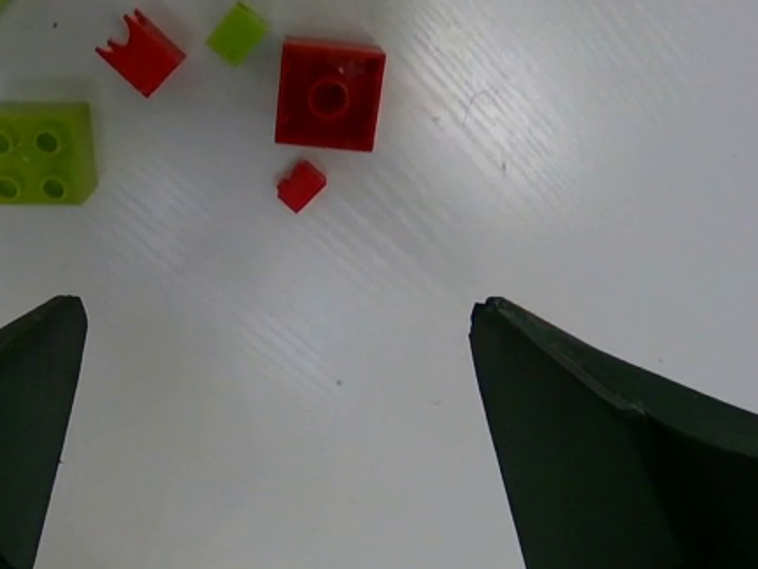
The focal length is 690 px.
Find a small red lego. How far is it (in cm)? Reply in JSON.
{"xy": [332, 83], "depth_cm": 21.5}
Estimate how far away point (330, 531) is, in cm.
31.4
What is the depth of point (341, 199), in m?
0.252
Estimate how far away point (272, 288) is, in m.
0.266
